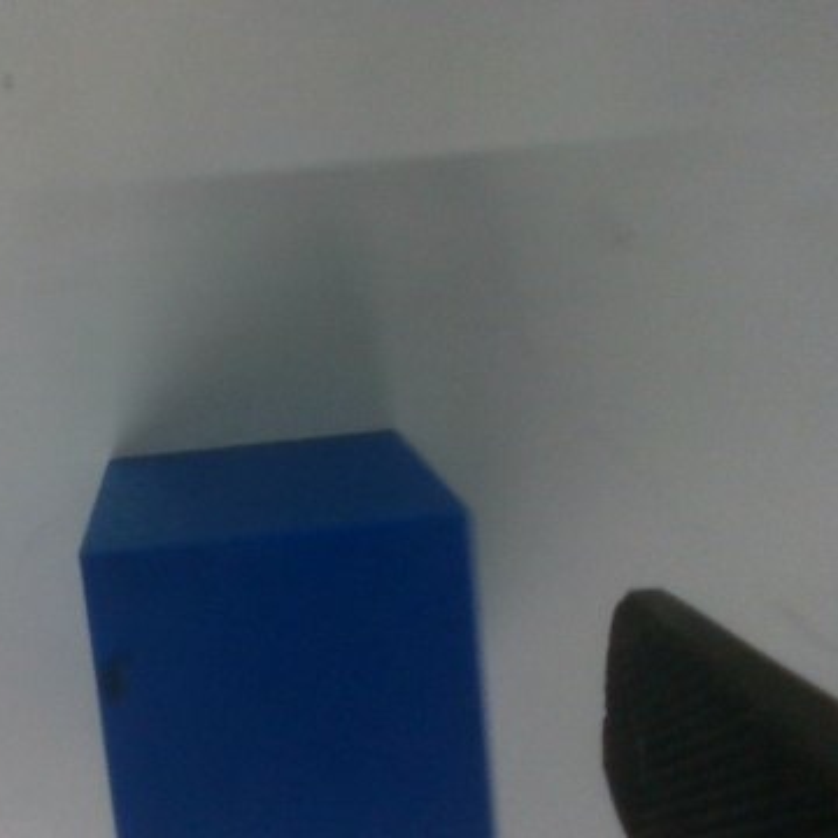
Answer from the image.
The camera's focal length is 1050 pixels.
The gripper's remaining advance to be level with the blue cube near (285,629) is 0.011 metres.
